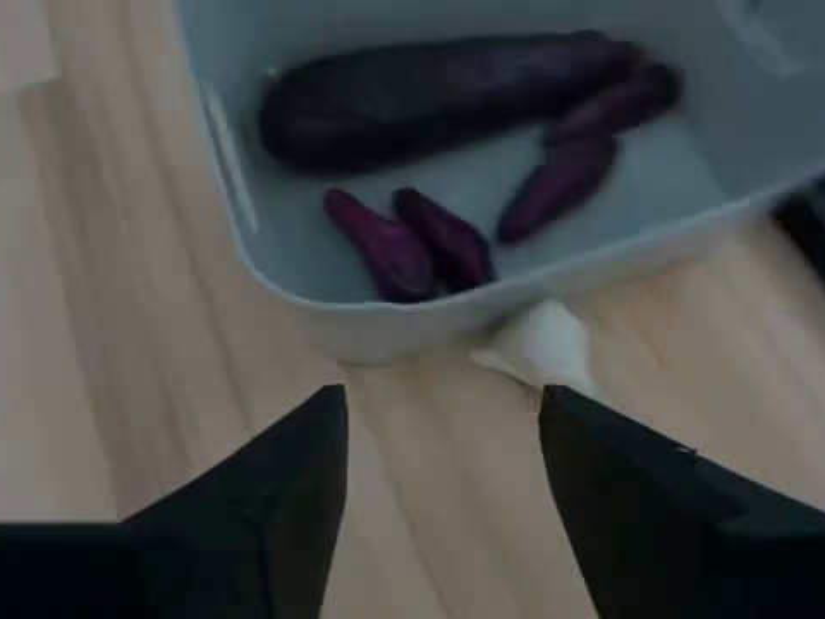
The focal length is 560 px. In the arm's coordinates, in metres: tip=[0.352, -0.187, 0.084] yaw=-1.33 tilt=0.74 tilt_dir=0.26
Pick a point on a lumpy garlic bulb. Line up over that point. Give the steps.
Lumpy garlic bulb: at (545, 344)
Spot straight below the gripper: (431, 467)
Offset right in the picture ≈ 0.040 m
Offset up in the picture ≈ 0.041 m
Picture right, in the arm's axes = (cos(yaw), sin(yaw)) = (cos(-1.33), sin(-1.33)) = (0.238, -0.971)
Picture up, in the arm's axes = (-sin(yaw), cos(yaw)) = (0.971, 0.238)
Move = offset right * picture right + offset up * picture up = 0.040 * (0.238, -0.971) + 0.041 * (0.971, 0.238) = (0.049, -0.029) m
Target = tip + move = (0.352, -0.187) + (0.049, -0.029) = (0.401, -0.216) m
Length of the move = sqrt(0.049^2 + (-0.029)^2) = 0.057 m
Lined up already (within 0.02 m)? 0.057 >= 0.02, so no
